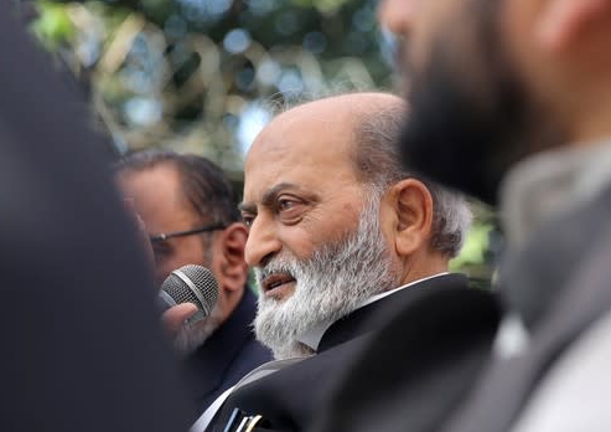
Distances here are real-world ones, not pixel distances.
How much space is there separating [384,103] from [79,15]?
8237mm

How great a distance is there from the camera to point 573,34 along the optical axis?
1417mm

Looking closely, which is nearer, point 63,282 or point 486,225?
point 63,282

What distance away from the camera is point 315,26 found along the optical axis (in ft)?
69.5

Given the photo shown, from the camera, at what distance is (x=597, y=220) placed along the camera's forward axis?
1.33 metres

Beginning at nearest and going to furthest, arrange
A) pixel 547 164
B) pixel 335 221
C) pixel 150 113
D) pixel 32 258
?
pixel 32 258 → pixel 547 164 → pixel 335 221 → pixel 150 113

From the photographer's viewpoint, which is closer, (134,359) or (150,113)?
(134,359)

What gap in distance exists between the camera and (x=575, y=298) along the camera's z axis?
4.14ft

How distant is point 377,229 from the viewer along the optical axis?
13.3 feet

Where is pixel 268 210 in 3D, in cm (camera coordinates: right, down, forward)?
(-11, -2, 424)

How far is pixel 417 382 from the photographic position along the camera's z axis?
161 centimetres

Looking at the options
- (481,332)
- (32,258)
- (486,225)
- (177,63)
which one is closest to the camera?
(32,258)

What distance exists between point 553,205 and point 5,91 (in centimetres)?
70

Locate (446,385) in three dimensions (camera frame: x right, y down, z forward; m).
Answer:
(0.16, 0.19, 1.61)

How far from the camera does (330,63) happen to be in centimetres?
1999

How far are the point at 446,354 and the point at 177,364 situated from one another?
0.69m

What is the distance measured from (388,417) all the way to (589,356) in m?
0.41

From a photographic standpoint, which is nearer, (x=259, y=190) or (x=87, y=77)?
(x=259, y=190)

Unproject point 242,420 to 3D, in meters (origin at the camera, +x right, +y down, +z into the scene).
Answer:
(-0.15, 0.49, 3.39)

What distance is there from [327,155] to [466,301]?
2.49m

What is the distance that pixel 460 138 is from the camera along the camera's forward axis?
1538mm

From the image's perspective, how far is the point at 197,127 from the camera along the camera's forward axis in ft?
49.4

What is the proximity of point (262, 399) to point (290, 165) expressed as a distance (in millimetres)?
1197
